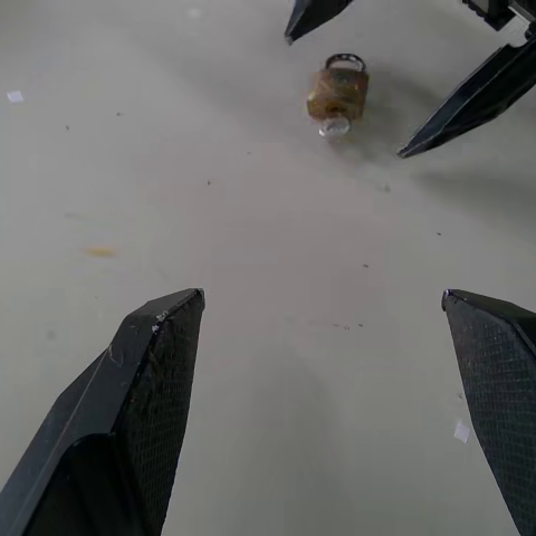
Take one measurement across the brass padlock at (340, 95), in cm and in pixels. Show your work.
True size ~ 2.5 cm
Endpoints: (311, 88), (365, 102)
Size in pixels = sqrt((365 - 311)**2 + (102 - 88)**2) = 56 px
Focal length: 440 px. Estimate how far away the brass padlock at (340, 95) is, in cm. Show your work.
Distance from the camera = focal length * true size / size in pixels = 440 * 2.5 / 56 = 19.6 cm
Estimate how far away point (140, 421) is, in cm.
6.5
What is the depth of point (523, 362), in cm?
7.1
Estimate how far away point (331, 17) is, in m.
0.20
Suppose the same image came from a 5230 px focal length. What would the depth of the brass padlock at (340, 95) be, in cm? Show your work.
Distance from the camera = focal length * true size / size in pixels = 5230 * 2.5 / 56 = 233.5 cm
